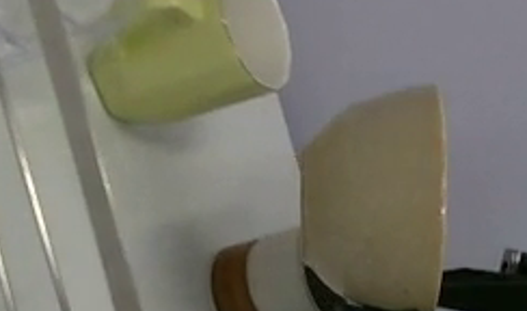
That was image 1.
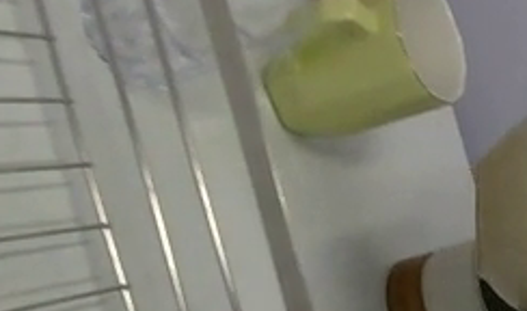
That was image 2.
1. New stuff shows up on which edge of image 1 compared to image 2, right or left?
right
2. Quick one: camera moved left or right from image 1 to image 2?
left
